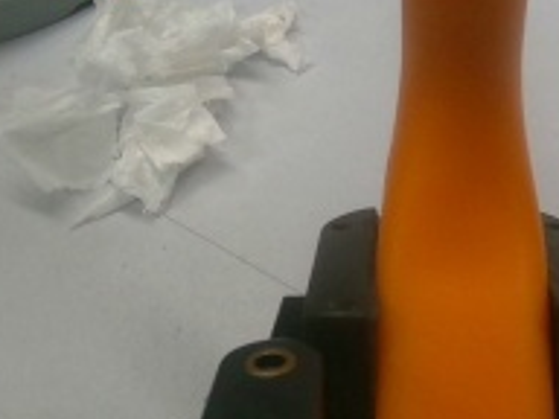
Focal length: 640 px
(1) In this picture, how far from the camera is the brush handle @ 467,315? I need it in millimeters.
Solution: 77 mm
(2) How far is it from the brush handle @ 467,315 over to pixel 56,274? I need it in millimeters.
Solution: 227 mm
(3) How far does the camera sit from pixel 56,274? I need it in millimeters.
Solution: 274 mm
